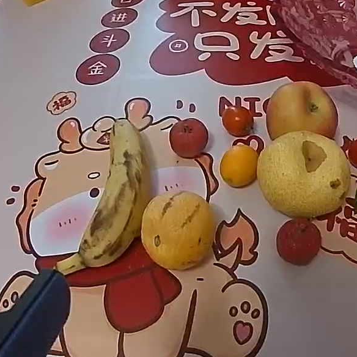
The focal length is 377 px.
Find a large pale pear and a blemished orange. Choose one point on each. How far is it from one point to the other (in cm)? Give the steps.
Large pale pear: at (302, 174), depth ~ 26.3 cm
Blemished orange: at (177, 230), depth ~ 24.0 cm
Gap in the image plane ~ 9.4 cm
Depth gap = 26.3 - 24.0 = 2.3 cm
Distance = sqrt(gap in the image plane**2 + depth gap**2) = sqrt(9.4**2 + 2.3**2) = 9.7 cm
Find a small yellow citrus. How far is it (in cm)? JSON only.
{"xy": [238, 166], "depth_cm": 30.6}
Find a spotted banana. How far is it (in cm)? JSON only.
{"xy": [118, 201], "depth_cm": 27.2}
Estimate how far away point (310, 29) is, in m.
0.456
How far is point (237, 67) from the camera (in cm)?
43.5
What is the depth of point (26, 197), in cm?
31.3
